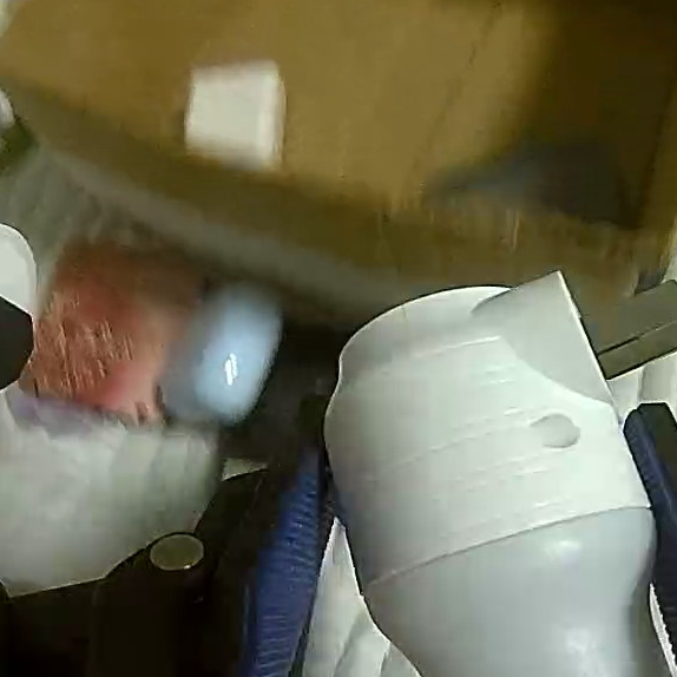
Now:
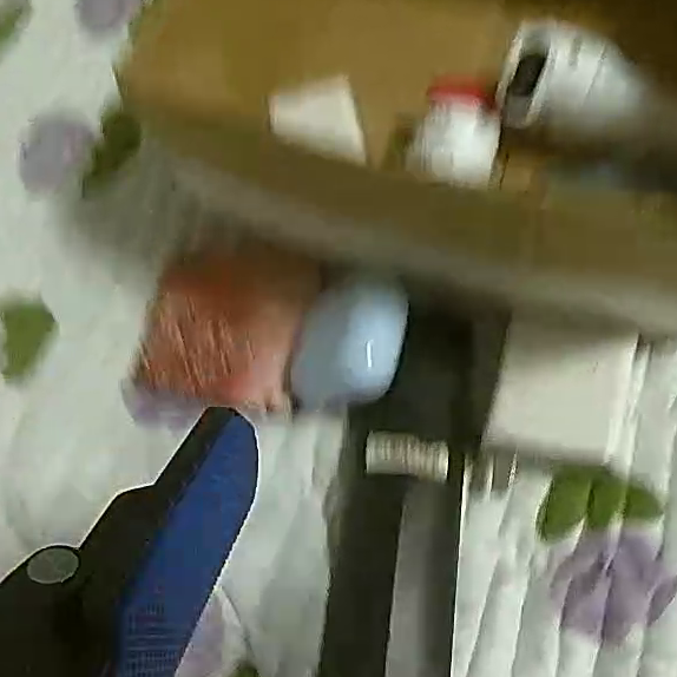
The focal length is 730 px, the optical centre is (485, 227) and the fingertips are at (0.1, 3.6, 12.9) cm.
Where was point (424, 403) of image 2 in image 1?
[295, 426]
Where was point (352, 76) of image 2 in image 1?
[266, 62]
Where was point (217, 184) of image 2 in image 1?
[93, 175]
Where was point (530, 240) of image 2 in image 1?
[392, 243]
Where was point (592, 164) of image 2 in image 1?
[518, 165]
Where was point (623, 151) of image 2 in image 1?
[552, 151]
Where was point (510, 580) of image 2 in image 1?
[371, 634]
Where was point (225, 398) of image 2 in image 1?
[100, 404]
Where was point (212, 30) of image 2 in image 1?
[101, 10]
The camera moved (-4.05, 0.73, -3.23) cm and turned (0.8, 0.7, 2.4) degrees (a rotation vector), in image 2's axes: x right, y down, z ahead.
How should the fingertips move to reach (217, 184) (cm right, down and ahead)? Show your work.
Match in image 1: (93, 175)
Lens distortion: too large to triangulate
Depth ≈ 25.4 cm
Right of the camera ≈ -9.8 cm
Down from the camera ≈ -1.6 cm
Offset = (right, down, depth) − fingertips = (-9.8, -1.6, 25.4) − (0.1, 3.6, 12.9) = (-9.9, -5.2, 12.5) cm
Between the fingers? no
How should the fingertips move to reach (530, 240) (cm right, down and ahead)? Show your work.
Match in image 1: (392, 243)
Lens distortion: small
Without the rotation = (392, 243) rotated by (-0.8, -0.7, -2.4) degrees = (384, 257)
Shift in x = 384 − 530 = -146 px
Pixels from centre = 384 − 485 = -101 px
Depth = (focal length × move right − pixels from centre × move ahead) / shift = (730 × (-4.05) − (-101) × (-3.23)) / (-146) = (-2956.5 − 326.23) / (-146) = -3282.73 / (-146) = 22.5 cm
Right of the camera = (x − centre x) × depth / focal length = (530 − 485) × 22.5 / 730 = 1.4 cm
Down from the camera = (y − centre y) × depth / focal length = (240 − 227) × 22.5 / 730 = 0.4 cm
Offset = (right, down, depth) − fingertips = (1.4, 0.4, 22.5) − (0.1, 3.6, 12.9) = (1.3, -3.2, 9.6) cm
Between the fingers? no
